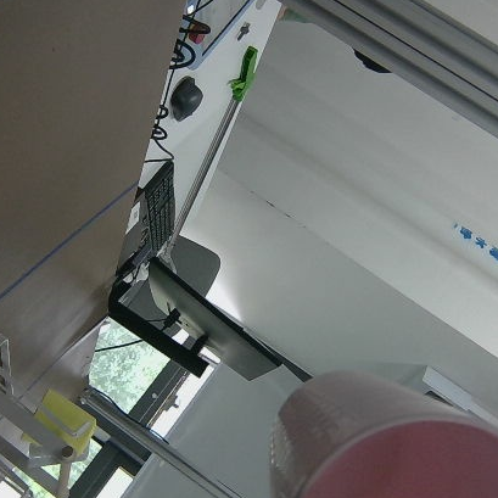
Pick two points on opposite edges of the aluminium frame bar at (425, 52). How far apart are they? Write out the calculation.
True span: about 6.3 cm
Endpoints: (408, 81), (447, 17)
Span in the image = sqrt((447 - 408)^2 + (81 - 17)^2) = 75 px
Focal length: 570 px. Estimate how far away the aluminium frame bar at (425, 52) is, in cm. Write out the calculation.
Depth = focal length * true span / span in the image = 570 * 6.3 / 75 = 47.9 cm
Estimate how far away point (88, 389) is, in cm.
141.2
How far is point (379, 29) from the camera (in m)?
0.512
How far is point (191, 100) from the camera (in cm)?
106.8
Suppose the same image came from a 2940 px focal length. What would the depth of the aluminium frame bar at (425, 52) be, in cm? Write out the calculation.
Depth = focal length * true span / span in the image = 2940 * 6.3 / 75 = 247.0 cm
